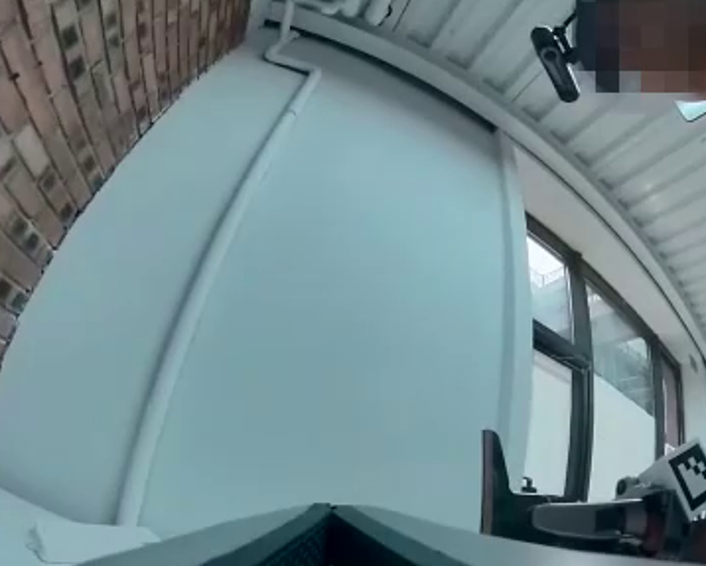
How far is the spot at pixel column 501, row 342 from where the picture was taken? Report lengths in mm.
913

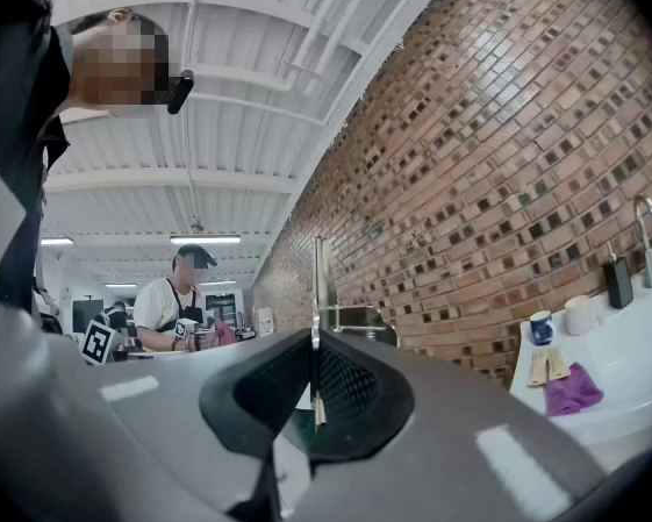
How far is the spot at pixel column 389, row 88 from where the picture was taken? Report lengths in mm.
783

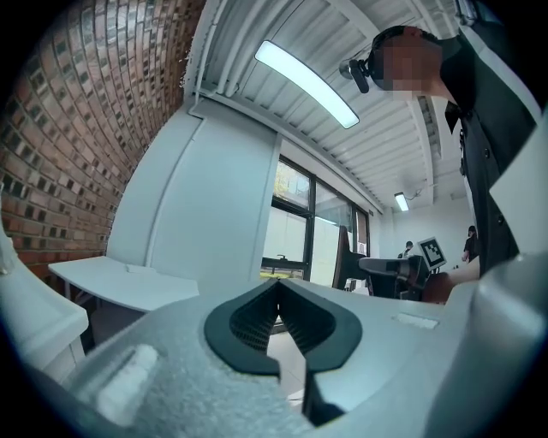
How far is the spot at pixel column 182, row 251 from where the picture was taken? Report lengths in mm.
902

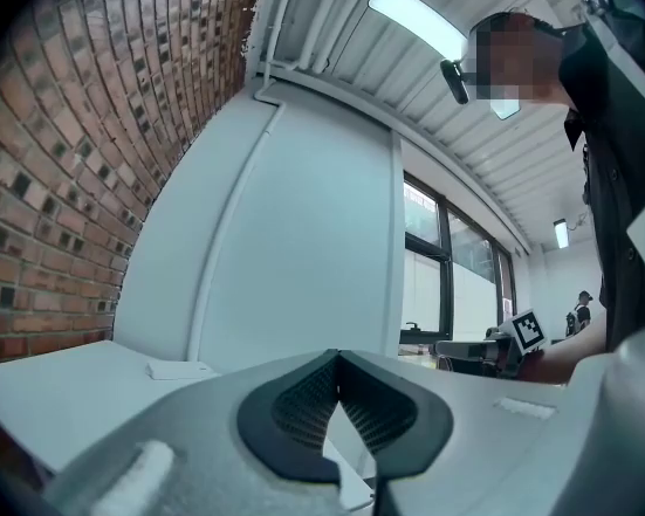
How far is the spot at pixel column 467, row 356 from where the picture was taken? Report lengths in mm.
206

